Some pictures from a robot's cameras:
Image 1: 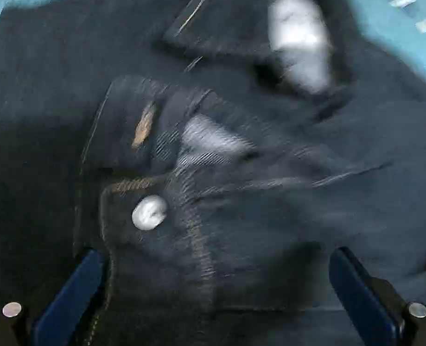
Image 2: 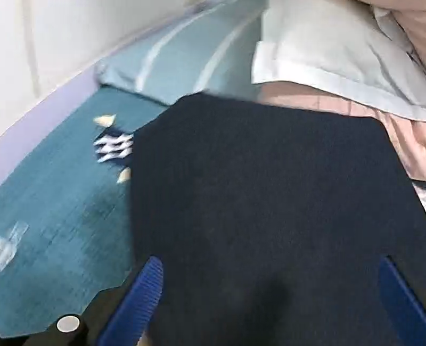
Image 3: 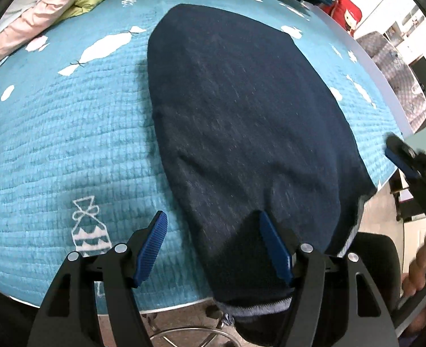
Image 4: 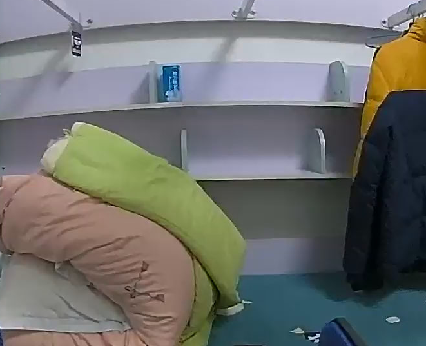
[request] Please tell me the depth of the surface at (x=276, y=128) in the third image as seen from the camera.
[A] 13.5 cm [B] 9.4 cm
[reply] A
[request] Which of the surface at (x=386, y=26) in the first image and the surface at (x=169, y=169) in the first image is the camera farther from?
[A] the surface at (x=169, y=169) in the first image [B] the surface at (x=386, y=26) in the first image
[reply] B
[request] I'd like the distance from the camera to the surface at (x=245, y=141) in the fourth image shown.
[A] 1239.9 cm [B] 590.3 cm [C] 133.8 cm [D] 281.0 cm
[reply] C
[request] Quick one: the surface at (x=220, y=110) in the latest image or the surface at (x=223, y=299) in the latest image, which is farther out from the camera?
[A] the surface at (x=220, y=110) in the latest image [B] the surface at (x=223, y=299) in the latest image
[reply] A
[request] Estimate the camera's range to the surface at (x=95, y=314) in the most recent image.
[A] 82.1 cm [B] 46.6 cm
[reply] A
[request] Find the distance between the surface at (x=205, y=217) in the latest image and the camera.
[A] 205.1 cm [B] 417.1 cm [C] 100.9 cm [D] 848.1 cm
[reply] C
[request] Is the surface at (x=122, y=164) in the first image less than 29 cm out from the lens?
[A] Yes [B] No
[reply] A
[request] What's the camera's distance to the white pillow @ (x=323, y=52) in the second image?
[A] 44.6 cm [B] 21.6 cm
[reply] A
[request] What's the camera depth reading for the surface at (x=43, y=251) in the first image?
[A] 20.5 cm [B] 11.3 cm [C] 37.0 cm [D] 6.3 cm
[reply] B
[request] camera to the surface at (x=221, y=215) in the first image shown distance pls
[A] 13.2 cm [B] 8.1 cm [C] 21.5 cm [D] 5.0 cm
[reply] A
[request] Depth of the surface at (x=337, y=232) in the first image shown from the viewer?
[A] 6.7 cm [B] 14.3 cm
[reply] B
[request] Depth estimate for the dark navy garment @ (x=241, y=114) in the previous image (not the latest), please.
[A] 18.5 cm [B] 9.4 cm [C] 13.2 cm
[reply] C
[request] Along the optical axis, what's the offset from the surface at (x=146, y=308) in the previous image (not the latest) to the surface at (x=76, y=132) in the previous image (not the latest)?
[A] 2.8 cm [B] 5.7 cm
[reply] A
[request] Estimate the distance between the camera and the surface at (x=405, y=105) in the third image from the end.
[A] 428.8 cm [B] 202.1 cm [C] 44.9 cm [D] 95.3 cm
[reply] C
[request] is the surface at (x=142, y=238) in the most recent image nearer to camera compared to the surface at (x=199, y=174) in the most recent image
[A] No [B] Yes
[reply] B
